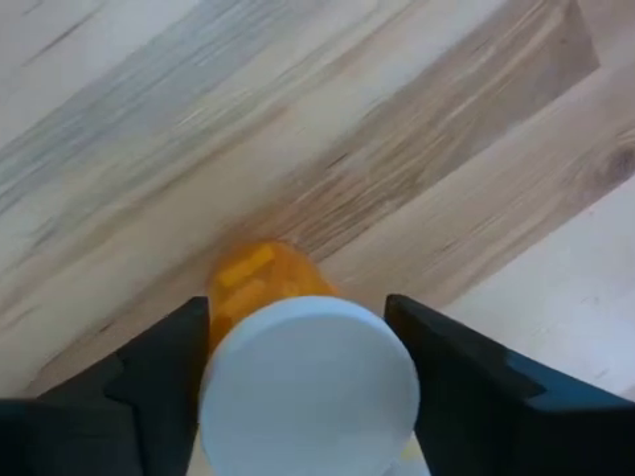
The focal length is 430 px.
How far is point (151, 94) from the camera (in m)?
0.122
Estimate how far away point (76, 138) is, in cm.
12.2
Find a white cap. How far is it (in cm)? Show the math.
Pixel: (310, 398)
Edges: (203, 386), (417, 386)
Apparent size = 417 - 203 = 214 px
Actual size ≈ 4.0 cm
Depth = focal length × actual size / apparent size = 430 × 4.0 / 214 = 8.0 cm
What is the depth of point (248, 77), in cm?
12.5
